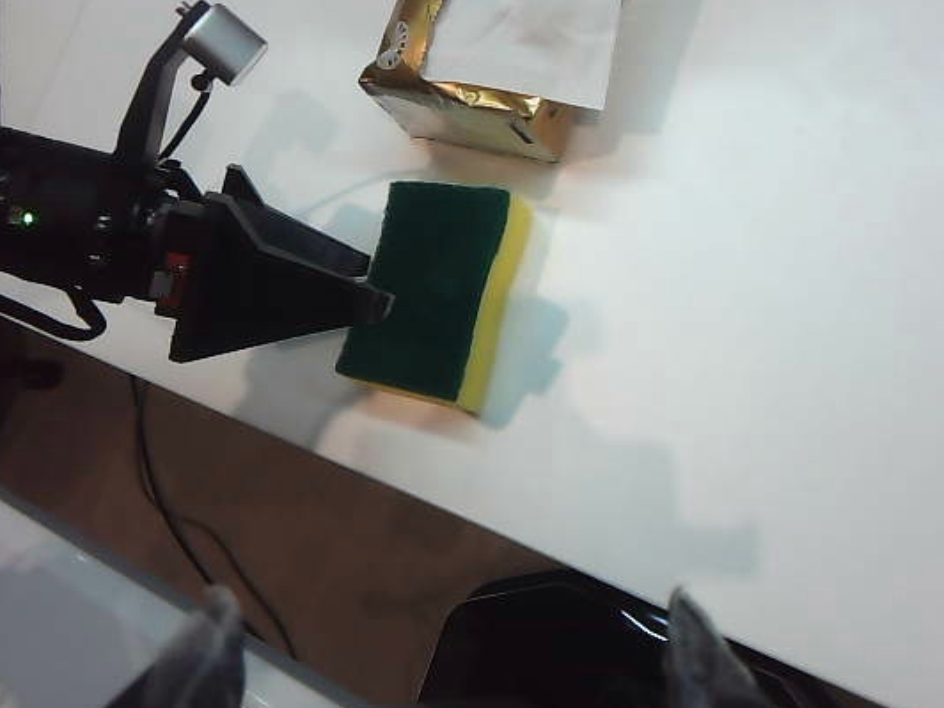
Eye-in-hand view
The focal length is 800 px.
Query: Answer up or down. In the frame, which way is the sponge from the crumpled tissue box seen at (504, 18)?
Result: Down
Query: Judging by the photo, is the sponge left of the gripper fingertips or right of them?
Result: Left
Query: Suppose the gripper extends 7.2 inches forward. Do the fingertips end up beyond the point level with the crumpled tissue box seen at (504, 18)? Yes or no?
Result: No
